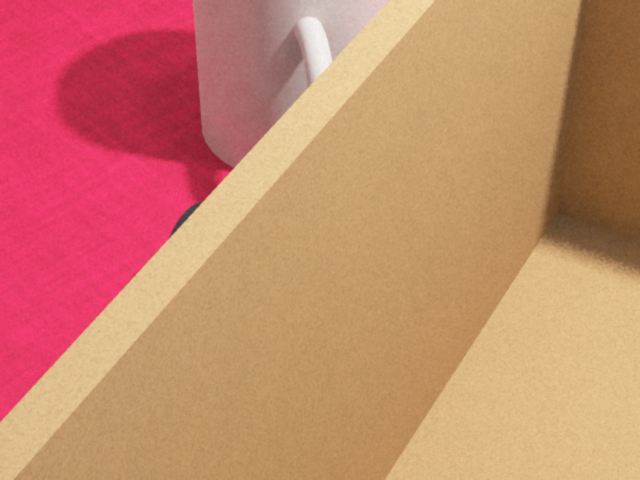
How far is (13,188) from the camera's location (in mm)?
574

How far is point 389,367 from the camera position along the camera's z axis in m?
0.43

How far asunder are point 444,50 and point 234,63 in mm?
177

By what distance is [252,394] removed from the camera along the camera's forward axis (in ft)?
1.12

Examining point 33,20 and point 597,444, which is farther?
point 33,20

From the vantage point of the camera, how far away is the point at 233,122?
566 mm

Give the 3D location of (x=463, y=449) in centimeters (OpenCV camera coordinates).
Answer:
(4.6, 6.7, 47.4)

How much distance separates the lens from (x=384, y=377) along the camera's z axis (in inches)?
16.88

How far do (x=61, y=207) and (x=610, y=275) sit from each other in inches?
8.13

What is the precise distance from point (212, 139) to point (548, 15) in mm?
172

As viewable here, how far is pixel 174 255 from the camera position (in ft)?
0.97

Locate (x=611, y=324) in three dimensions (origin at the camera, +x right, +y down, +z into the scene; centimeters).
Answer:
(10.1, 2.9, 51.4)

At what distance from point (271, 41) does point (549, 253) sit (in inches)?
4.99

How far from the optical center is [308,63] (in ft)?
1.68

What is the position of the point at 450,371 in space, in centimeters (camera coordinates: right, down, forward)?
(4.3, 4.4, 49.3)

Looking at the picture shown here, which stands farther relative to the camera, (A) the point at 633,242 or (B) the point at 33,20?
(B) the point at 33,20

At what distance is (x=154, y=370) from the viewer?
290mm

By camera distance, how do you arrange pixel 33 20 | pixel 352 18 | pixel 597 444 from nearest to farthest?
1. pixel 597 444
2. pixel 352 18
3. pixel 33 20

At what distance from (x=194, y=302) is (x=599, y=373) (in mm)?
235

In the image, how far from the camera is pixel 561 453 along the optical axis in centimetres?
47.2

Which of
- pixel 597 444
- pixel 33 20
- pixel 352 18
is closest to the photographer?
pixel 597 444

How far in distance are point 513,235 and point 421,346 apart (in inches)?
2.94
